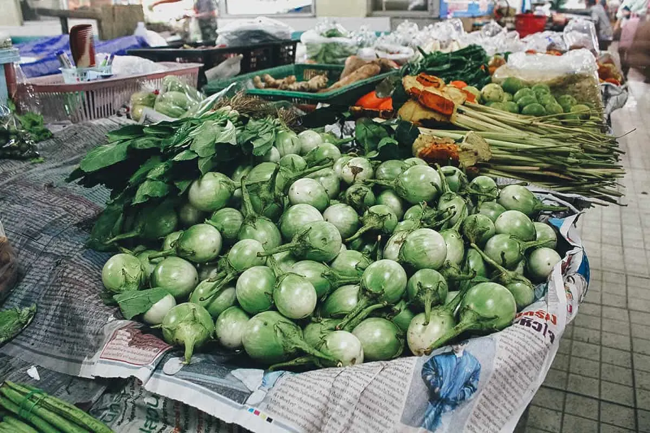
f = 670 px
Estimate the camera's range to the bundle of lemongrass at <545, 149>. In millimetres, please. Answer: Roughly 1143 millimetres
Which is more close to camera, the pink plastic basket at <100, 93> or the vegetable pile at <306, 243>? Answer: The vegetable pile
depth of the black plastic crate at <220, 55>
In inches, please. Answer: Roughly 70.5 inches
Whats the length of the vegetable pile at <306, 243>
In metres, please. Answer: Roughly 0.597 metres
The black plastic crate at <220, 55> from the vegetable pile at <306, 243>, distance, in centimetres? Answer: Roughly 107.1 centimetres
